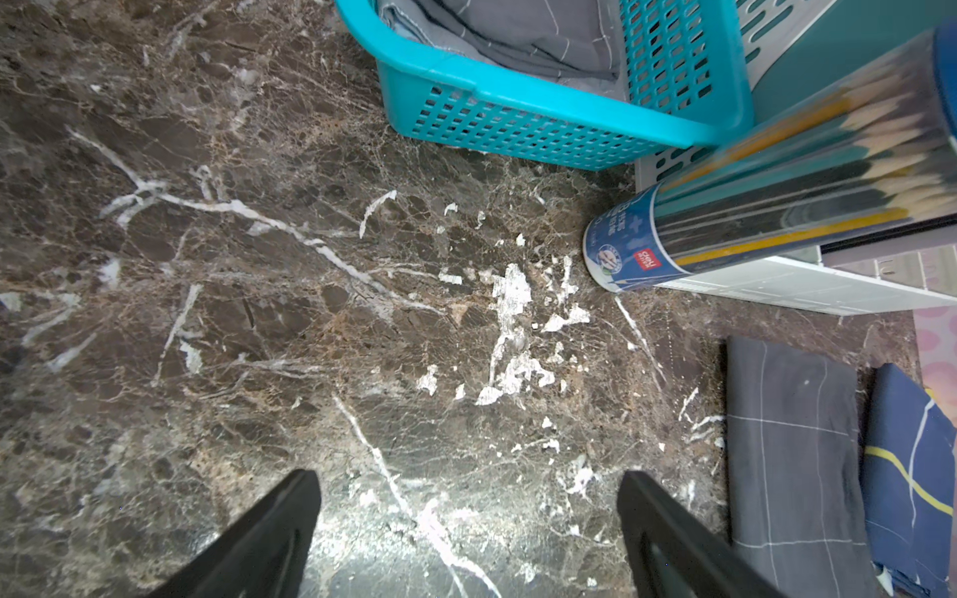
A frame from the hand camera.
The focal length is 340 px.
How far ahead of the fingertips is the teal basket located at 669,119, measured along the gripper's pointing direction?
About 15.3 centimetres along the axis.
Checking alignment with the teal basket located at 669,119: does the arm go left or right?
The answer is right.
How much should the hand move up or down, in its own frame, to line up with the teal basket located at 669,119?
It's 8.7 centimetres up.
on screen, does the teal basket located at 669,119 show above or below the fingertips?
The teal basket located at 669,119 appears above the fingertips in the frame.
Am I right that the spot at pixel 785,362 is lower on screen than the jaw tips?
No.
